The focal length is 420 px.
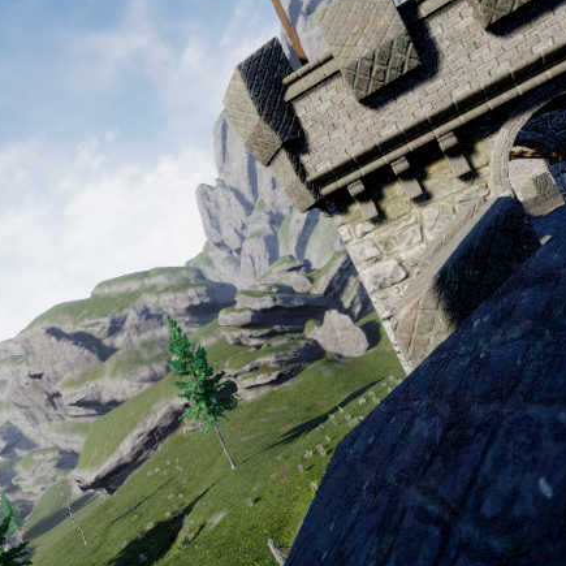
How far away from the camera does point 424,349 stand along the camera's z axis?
318 centimetres

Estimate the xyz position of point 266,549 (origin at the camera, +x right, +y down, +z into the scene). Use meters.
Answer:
(-0.76, 14.66, 25.39)

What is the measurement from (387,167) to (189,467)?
1999 inches

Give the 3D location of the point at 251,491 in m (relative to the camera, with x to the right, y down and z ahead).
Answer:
(-2.10, 15.28, 33.59)

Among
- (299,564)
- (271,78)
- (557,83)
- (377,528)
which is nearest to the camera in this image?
(377,528)

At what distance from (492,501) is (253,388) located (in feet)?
221

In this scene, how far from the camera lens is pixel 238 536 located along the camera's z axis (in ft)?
92.5

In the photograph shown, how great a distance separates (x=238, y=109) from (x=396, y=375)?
42.4 m

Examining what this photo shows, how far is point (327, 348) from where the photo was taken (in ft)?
238

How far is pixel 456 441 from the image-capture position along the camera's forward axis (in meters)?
0.84

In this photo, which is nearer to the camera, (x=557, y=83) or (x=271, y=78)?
(x=557, y=83)

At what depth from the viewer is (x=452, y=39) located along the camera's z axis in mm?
6937

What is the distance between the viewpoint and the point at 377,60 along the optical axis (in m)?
7.11

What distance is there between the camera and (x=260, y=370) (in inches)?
2632

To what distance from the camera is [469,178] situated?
776 centimetres

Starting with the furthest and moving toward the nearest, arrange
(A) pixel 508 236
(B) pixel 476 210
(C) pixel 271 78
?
(C) pixel 271 78 > (B) pixel 476 210 > (A) pixel 508 236

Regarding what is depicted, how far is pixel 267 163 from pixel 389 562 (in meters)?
9.08

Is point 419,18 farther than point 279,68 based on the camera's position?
No

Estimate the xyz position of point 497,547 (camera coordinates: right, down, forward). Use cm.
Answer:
(27, 33, 54)

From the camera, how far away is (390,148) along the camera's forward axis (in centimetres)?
786

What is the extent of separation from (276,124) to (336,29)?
210 cm

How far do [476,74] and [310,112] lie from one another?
3.26 metres

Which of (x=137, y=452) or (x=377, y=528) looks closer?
(x=377, y=528)
